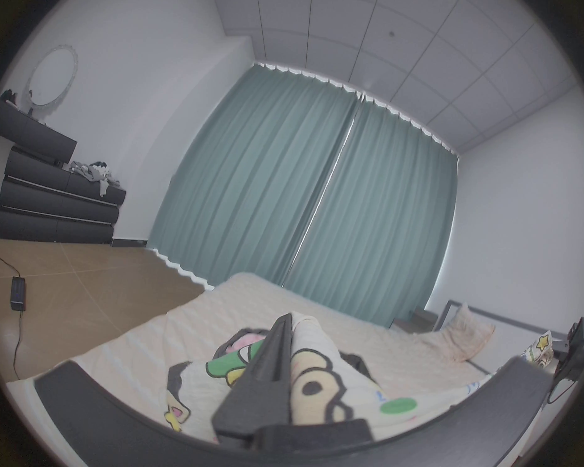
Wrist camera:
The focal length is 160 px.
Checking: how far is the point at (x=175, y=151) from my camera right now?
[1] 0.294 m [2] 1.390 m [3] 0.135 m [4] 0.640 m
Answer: 2
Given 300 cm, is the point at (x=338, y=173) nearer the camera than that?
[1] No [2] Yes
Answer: 2
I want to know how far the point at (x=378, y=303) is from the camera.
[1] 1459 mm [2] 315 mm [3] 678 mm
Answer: 1
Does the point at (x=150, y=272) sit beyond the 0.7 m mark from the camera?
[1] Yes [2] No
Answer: 1
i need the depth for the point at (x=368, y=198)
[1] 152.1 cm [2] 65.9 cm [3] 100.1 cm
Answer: 1
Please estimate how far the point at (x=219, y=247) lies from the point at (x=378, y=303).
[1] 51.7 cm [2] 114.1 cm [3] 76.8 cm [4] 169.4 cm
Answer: 4
